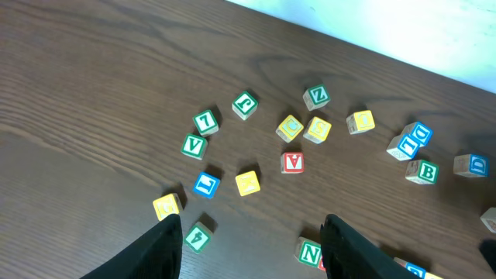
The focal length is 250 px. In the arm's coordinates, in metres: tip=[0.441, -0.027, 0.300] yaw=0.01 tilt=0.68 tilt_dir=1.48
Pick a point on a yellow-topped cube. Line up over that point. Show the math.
Yellow-topped cube: at (246, 181)
Going straight down, the gripper lands at: (233, 204)
Gap right in the image ~ 0.018 m
Gap up in the image ~ 0.033 m
Image right, in the arm's axes = (cos(yaw), sin(yaw)) = (cos(0.01), sin(0.01)) = (1.000, 0.010)
Image up, in the arm's axes = (-sin(yaw), cos(yaw)) = (-0.010, 1.000)
Move = gap right * image right + gap up * image up = 0.018 * (1.000, 0.010) + 0.033 * (-0.010, 1.000) = (0.018, 0.033) m
Target = tip + move = (0.441, -0.027) + (0.018, 0.033) = (0.459, 0.006) m
Length of the move = sqrt(0.018**2 + 0.033**2) = 0.038 m
Lined up before moving (within 0.02 m)? 0.038 >= 0.02, so no
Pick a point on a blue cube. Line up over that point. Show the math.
Blue cube: at (207, 182)
Going straight down, the gripper lands at: (233, 204)
Gap right in the image ~ -0.039 m
Gap up in the image ~ 0.030 m
Image right, in the arm's axes = (cos(yaw), sin(yaw)) = (cos(0.01), sin(0.01)) = (1.000, 0.010)
Image up, in the arm's axes = (-sin(yaw), cos(yaw)) = (-0.010, 1.000)
Move = gap right * image right + gap up * image up = -0.039 * (1.000, 0.010) + 0.030 * (-0.010, 1.000) = (-0.039, 0.030) m
Target = tip + move = (0.441, -0.027) + (-0.039, 0.030) = (0.402, 0.003) m
Length of the move = sqrt((-0.039)**2 + 0.030**2) = 0.049 m
Lined up before moving (within 0.02 m)? 0.049 >= 0.02, so no
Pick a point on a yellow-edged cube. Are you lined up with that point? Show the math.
Yellow-edged cube: at (315, 132)
Going straight down, the gripper lands at: (233, 204)
Gap right in the image ~ 0.124 m
Gap up in the image ~ 0.108 m
Image right, in the arm's axes = (cos(yaw), sin(yaw)) = (cos(0.01), sin(0.01)) = (1.000, 0.010)
Image up, in the arm's axes = (-sin(yaw), cos(yaw)) = (-0.010, 1.000)
Move = gap right * image right + gap up * image up = 0.124 * (1.000, 0.010) + 0.108 * (-0.010, 1.000) = (0.123, 0.109) m
Target = tip + move = (0.441, -0.027) + (0.123, 0.109) = (0.564, 0.082) m
Length of the move = sqrt(0.123**2 + 0.109**2) = 0.164 m
Lined up (within 0.02 m)? 0.164 >= 0.02, so no
